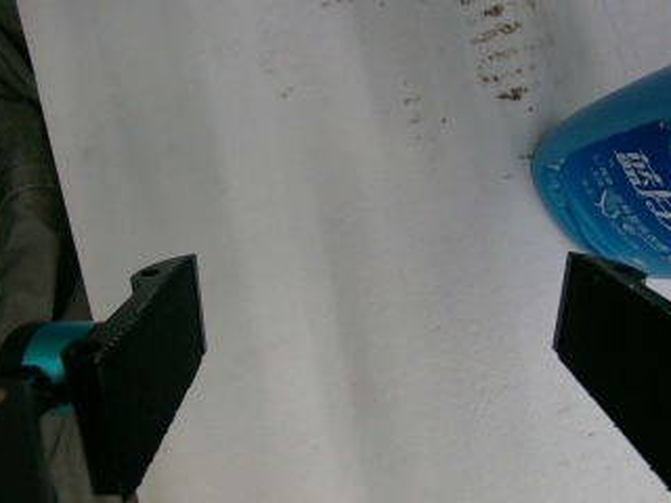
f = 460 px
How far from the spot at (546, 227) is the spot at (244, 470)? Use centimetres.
20.1 centimetres
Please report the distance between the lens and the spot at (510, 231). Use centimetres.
23.9 centimetres
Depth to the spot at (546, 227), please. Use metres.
0.240 metres
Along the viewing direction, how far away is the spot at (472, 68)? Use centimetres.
24.1 centimetres
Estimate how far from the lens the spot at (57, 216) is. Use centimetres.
28.4 centimetres
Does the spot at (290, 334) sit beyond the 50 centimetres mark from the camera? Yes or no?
no
